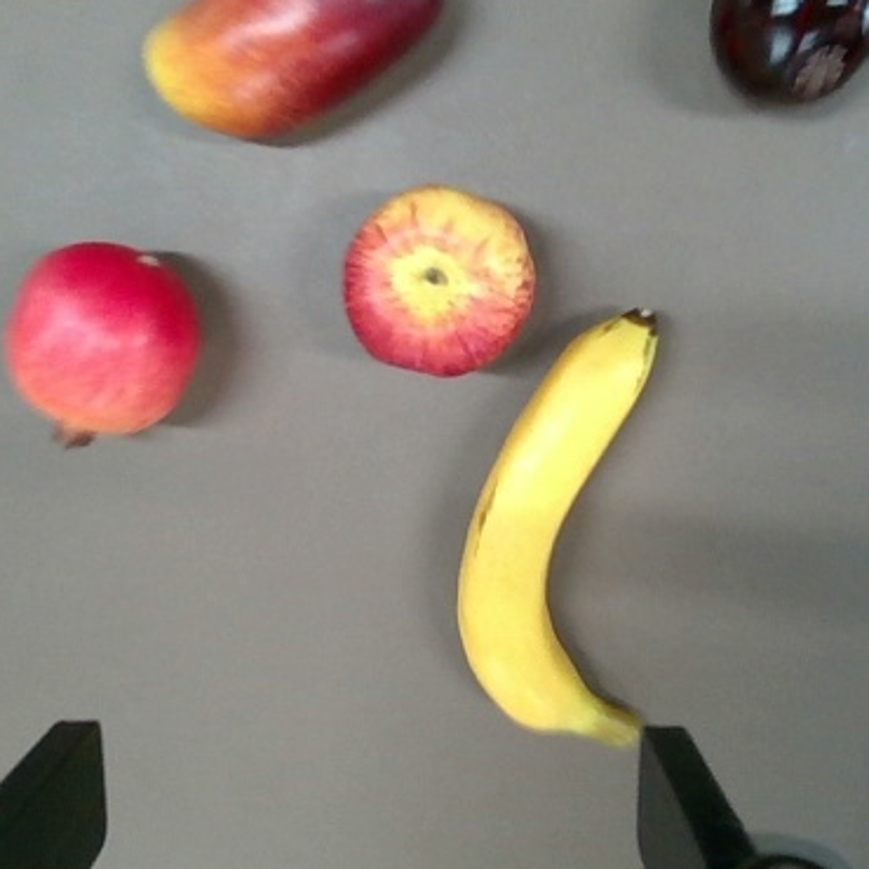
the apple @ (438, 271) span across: 6.9cm
